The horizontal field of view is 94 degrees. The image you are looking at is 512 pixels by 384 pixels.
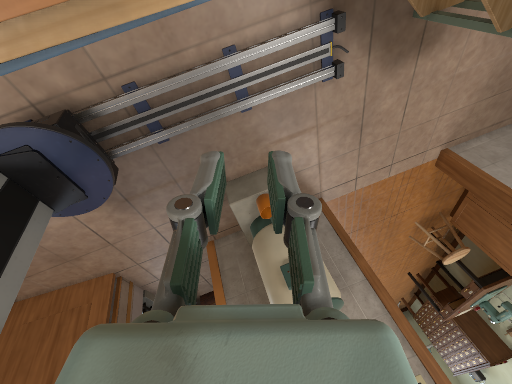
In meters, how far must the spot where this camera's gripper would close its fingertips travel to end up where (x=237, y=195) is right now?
1.262

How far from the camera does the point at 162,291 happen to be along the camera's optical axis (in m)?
0.079

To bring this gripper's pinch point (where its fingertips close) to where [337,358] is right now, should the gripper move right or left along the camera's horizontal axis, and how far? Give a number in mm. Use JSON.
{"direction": "right", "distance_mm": 22}

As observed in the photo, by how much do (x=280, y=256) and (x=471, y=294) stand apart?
2926 millimetres

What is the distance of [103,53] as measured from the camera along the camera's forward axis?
90.1 cm

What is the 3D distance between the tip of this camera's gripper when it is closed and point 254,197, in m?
1.240

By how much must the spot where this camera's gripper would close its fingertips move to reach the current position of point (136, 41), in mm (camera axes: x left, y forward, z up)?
(449, 769, 568)

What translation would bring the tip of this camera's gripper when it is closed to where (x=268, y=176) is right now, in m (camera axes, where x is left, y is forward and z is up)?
(-0.013, 0.007, 0.004)

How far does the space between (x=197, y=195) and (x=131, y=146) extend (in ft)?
3.902

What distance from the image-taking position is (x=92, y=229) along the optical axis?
4.762ft

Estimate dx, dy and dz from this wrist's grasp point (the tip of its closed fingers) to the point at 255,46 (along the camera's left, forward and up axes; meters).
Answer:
(-0.003, 0.867, 0.609)

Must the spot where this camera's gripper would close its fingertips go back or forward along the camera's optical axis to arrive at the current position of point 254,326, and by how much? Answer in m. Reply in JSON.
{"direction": "back", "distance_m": 0.084}

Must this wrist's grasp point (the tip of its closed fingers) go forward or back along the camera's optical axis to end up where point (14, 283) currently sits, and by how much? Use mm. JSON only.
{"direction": "forward", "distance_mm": 609}

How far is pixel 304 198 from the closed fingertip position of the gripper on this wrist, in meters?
0.042

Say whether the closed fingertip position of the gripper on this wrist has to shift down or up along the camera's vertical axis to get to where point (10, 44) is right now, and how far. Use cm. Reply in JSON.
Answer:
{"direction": "up", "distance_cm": 13.8}

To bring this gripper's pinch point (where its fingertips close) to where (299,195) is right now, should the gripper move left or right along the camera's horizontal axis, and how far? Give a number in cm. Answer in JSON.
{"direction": "right", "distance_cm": 2.5}

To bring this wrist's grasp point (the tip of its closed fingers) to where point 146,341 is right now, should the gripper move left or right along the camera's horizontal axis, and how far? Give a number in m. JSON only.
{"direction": "left", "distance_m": 0.017}

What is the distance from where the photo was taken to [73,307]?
160.5 cm

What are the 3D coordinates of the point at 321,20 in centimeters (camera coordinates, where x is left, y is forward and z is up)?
(-28.3, 102.6, 74.1)

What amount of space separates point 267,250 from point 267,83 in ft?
2.793
